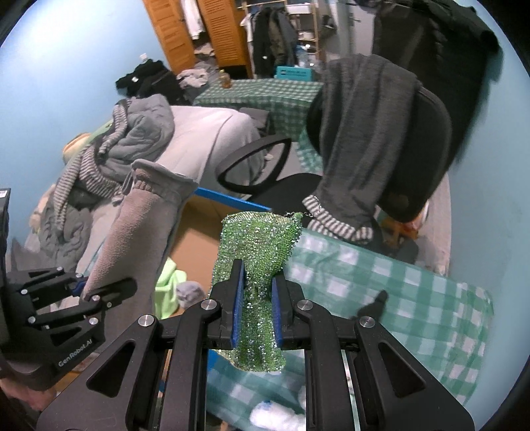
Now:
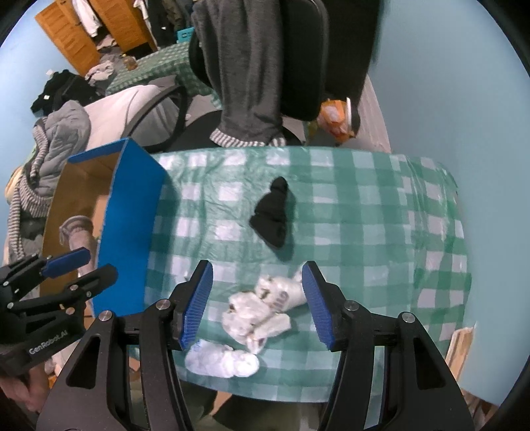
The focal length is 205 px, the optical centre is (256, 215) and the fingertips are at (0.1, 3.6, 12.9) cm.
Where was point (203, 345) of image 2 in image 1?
[273, 406]
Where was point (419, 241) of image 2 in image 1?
[453, 356]
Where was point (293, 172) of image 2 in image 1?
[389, 285]
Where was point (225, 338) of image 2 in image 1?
[290, 403]
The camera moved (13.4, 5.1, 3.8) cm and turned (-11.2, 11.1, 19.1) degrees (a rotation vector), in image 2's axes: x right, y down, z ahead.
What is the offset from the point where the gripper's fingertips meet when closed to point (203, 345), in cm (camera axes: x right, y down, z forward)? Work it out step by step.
Same point in image 1: (273, 406)
Lens distortion: too large to triangulate
Depth by eye ≈ 21.4 cm
Right of the camera ≈ -6.7 cm
Down from the camera ≈ 16.5 cm
From the fingertips = (right, down, depth) − fingertips = (-6.7, 16.5, 21.4) − (0.1, 3.6, 12.9) = (-6.8, 12.9, 8.5) cm
If I closed now, would that point be between the fingertips? no
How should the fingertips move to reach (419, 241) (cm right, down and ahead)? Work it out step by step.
Same point in image 1: (453, 356)
Lens distortion: too large to triangulate
Depth by eye ≈ 23.1 cm
Right of the camera ≈ 24.3 cm
Down from the camera ≈ 3.9 cm
From the fingertips = (right, down, depth) − fingertips = (24.3, 3.9, 23.1) − (0.1, 3.6, 12.9) = (24.2, 0.3, 10.2) cm
If I closed now, would that point be between the fingertips? no
